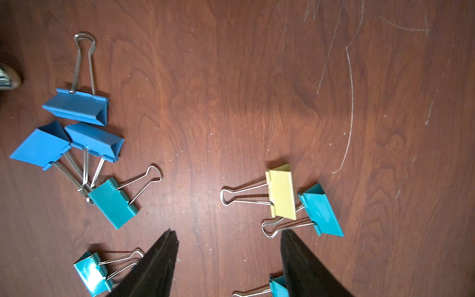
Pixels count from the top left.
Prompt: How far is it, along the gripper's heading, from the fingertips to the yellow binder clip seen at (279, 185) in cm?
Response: 7.7

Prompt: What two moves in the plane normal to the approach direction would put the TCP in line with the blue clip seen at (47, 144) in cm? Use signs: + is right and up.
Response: (-20.1, 0.8)

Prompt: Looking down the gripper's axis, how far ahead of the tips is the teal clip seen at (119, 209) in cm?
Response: 8.0

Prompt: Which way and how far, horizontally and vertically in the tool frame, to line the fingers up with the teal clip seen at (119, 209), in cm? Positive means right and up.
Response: (-13.1, -6.2)

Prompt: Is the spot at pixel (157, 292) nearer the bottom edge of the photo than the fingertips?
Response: yes

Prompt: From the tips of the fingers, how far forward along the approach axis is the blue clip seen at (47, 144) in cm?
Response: 9.8

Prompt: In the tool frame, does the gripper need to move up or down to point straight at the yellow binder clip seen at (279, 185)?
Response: down

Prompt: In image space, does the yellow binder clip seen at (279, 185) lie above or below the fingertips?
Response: above

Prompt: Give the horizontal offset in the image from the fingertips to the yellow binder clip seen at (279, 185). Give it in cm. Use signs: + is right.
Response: 5.0

